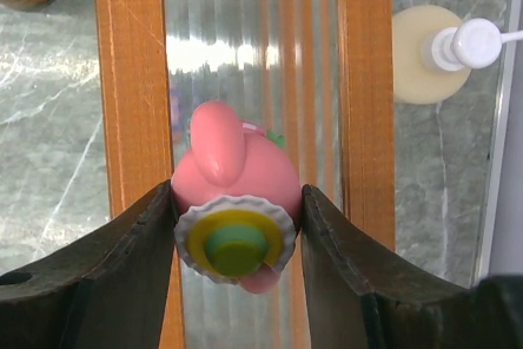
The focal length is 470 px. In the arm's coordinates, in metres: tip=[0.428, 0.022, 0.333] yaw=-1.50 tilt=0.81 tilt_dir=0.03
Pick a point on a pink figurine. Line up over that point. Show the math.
Pink figurine: at (236, 182)
Spot straight below the gripper: (237, 195)
Offset right in the image ≈ -0.001 m
Offset up in the image ≈ 0.007 m
Image right, in the arm's axes = (cos(yaw), sin(yaw)) = (cos(-1.50), sin(-1.50)) = (0.071, -0.997)
Image up, in the arm's axes = (-sin(yaw), cos(yaw)) = (0.997, 0.071)
Move = offset right × image right + offset up × image up = -0.001 × (0.071, -0.997) + 0.007 × (0.997, 0.071) = (0.007, 0.001) m
Goal = tip + move = (0.428, 0.022) + (0.007, 0.001) = (0.435, 0.023) m
Length of the move = √(0.007² + 0.001²) = 0.007 m
Lined up before the move (within 0.02 m)? 0.007 < 0.02, so yes
